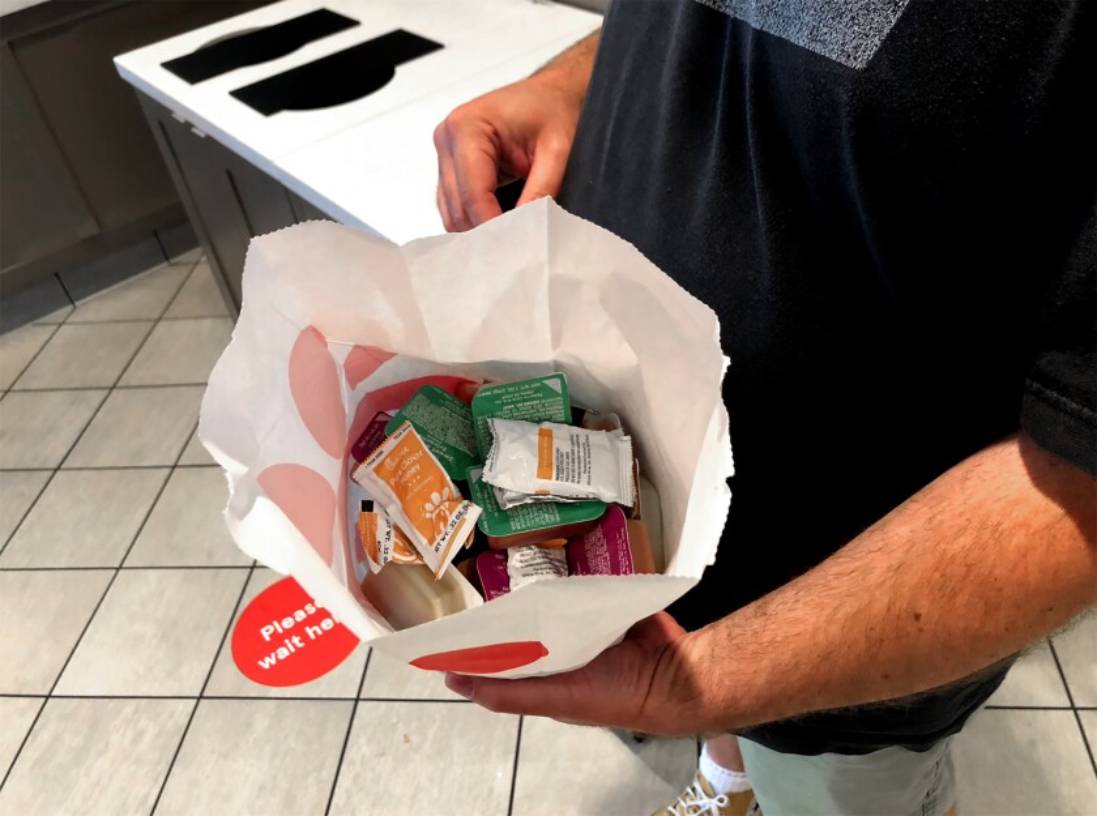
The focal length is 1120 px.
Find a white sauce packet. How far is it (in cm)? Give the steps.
Location: (560, 461)
Opposite edges: (490, 451), (631, 473)
Span in the image = √((631 − 490)² + (473 − 451)²) = 143 px
True span ≈ 6.9 cm
Distance = focal length × true span / span in the image = 1120 × 6.9 / 143 = 54.0 cm
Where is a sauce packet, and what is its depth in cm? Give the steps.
Location: (419, 498)
Opposite edges: (383, 444), (456, 554)
Span in the image = √((456 − 383)² + (554 − 444)²) = 132 px
True span ≈ 6.4 cm
Distance = focal length × true span / span in the image = 1120 × 6.4 / 132 = 54.3 cm
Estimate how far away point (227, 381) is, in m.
0.487
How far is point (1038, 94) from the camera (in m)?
0.430
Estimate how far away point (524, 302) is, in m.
0.566
